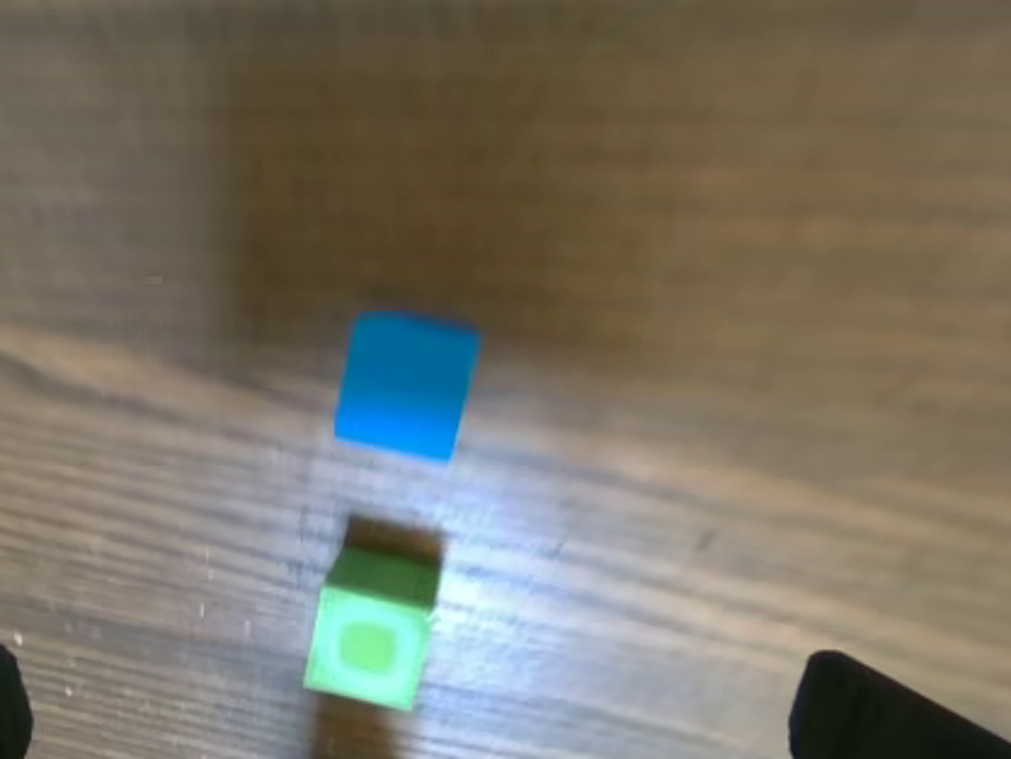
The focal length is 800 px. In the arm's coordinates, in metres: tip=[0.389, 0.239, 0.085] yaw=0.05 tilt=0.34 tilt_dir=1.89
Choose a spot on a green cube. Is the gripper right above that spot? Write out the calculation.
Green cube: at (381, 585)
Where the gripper would land: (452, 501)
Gap right in the image ~ -0.015 m
Gap up in the image ~ -0.016 m
Image right, in the arm's axes = (cos(yaw), sin(yaw)) = (cos(0.05), sin(0.05)) = (0.999, 0.050)
Image up, in the arm's axes = (-sin(yaw), cos(yaw)) = (-0.050, 0.999)
Move = gap right * image right + gap up * image up = -0.015 * (0.999, 0.050) + (-0.016) * (-0.050, 0.999) = (-0.014, -0.017) m
Goal = tip + move = (0.389, 0.239) + (-0.014, -0.017) = (0.375, 0.222) m
Length of the move = sqrt((-0.014)**2 + (-0.017)**2) = 0.022 m
Lined up (within 0.02 m)? 0.022 >= 0.02, so no
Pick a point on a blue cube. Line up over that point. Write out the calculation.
Blue cube: at (408, 350)
Where the gripper would land: (452, 501)
Gap right in the image ~ -0.009 m
Gap up in the image ~ 0.038 m
Image right, in the arm's axes = (cos(yaw), sin(yaw)) = (cos(0.05), sin(0.05)) = (0.999, 0.050)
Image up, in the arm's axes = (-sin(yaw), cos(yaw)) = (-0.050, 0.999)
Move = gap right * image right + gap up * image up = -0.009 * (0.999, 0.050) + 0.038 * (-0.050, 0.999) = (-0.011, 0.038) m
Goal = tip + move = (0.389, 0.239) + (-0.011, 0.038) = (0.378, 0.277) m
Length of the move = sqrt((-0.011)**2 + 0.038**2) = 0.040 m
Lined up already (within 0.02 m)? 0.040 >= 0.02, so no
